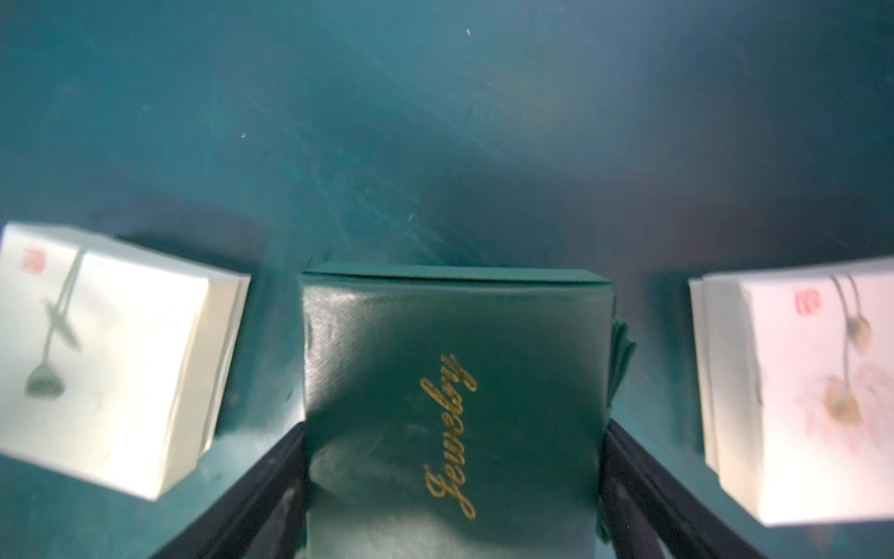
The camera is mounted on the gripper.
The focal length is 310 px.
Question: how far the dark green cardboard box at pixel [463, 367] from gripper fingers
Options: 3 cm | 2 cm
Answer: 3 cm

